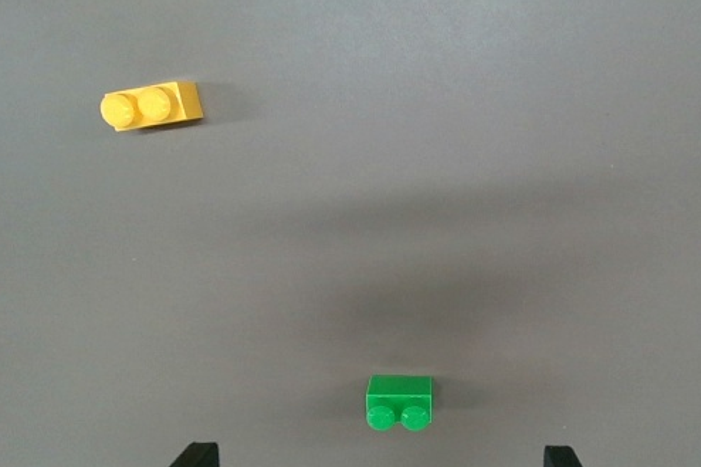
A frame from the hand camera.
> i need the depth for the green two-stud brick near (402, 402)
515 millimetres
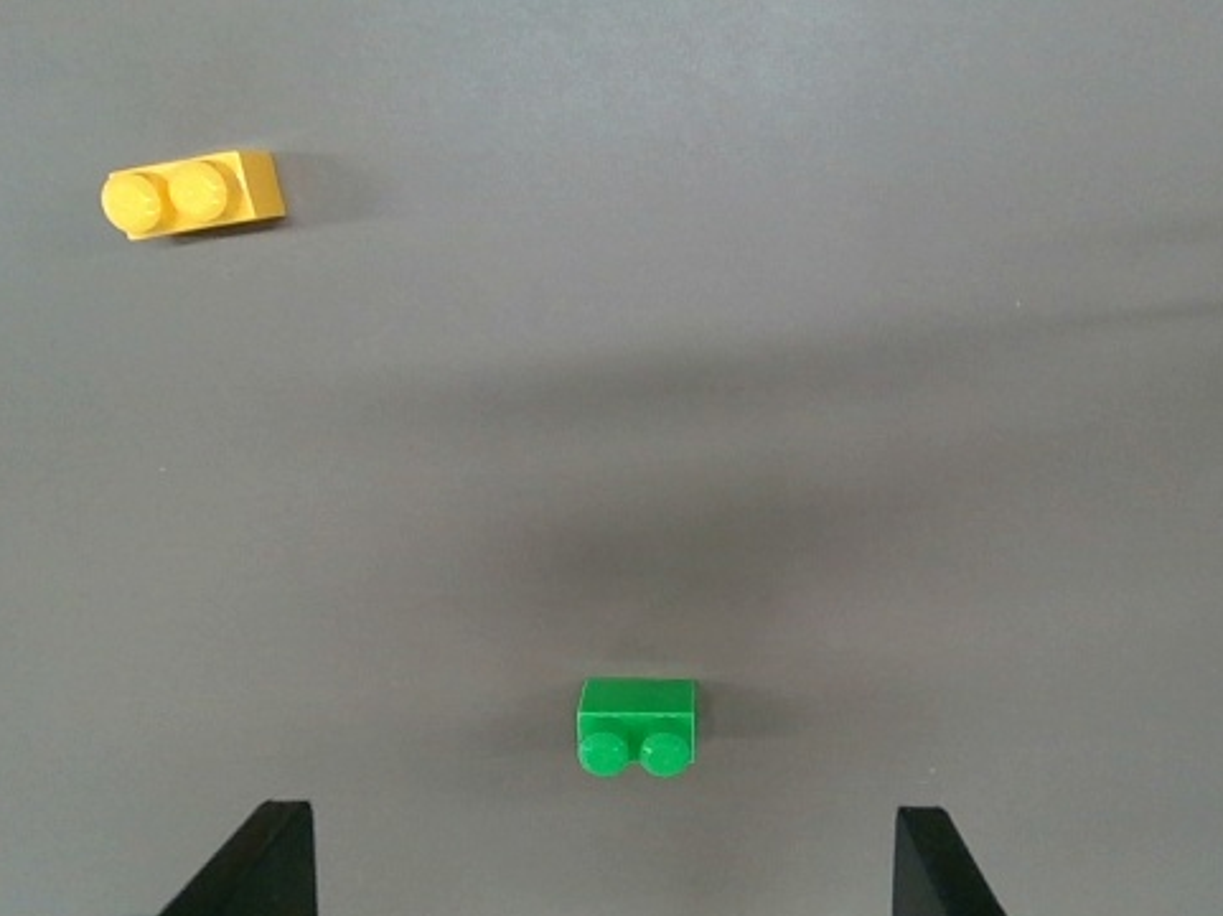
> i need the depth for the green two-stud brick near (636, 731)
516 millimetres
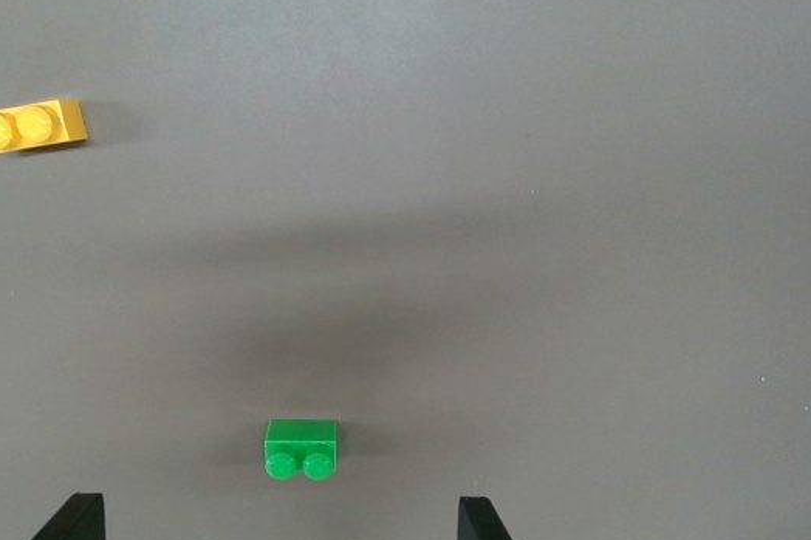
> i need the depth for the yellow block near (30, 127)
450 millimetres
